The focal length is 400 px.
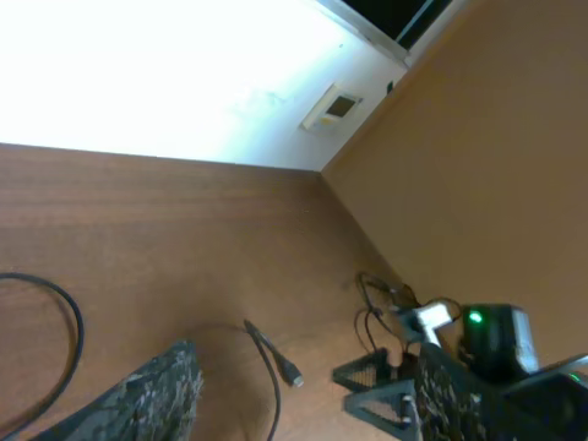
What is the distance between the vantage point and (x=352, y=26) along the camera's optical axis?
760 millimetres

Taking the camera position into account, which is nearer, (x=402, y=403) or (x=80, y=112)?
(x=402, y=403)

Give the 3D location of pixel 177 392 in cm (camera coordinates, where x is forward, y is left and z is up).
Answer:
(8.0, 2.3, -3.4)

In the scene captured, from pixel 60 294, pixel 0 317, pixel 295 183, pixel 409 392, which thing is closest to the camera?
pixel 409 392

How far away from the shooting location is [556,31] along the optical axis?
782 mm

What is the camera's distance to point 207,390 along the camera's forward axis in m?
0.50

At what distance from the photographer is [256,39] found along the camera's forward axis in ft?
2.14

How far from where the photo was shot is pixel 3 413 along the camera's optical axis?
369mm

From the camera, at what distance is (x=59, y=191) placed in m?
0.57

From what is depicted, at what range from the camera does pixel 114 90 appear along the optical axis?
588 mm

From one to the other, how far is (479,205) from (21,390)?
88.0cm

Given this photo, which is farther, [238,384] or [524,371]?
[238,384]

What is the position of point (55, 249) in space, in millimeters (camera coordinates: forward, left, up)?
(506, 295, -36)

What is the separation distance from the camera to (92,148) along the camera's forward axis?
653 mm

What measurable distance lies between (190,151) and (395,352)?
22.61 inches

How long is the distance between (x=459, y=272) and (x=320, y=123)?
1.605ft

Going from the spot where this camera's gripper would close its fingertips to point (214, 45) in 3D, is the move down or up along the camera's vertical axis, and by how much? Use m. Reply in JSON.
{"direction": "up", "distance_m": 0.303}

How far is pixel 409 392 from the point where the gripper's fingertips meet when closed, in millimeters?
340

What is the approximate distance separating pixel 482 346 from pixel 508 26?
74.4 cm

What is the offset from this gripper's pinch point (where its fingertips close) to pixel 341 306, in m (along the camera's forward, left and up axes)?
(0.695, -0.091, -0.138)

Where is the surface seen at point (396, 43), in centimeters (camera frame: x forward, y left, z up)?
(95.0, -24.9, 42.9)

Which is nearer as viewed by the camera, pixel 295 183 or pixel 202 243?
pixel 202 243

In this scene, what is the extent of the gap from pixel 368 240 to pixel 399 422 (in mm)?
700

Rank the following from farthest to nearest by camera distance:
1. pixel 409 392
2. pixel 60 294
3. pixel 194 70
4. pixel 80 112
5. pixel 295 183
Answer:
pixel 295 183 → pixel 194 70 → pixel 80 112 → pixel 60 294 → pixel 409 392

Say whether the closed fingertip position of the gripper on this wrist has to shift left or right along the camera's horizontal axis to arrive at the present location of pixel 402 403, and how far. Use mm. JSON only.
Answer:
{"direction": "right", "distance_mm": 105}

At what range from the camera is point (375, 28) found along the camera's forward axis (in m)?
0.87

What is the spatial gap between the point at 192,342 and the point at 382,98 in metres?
0.78
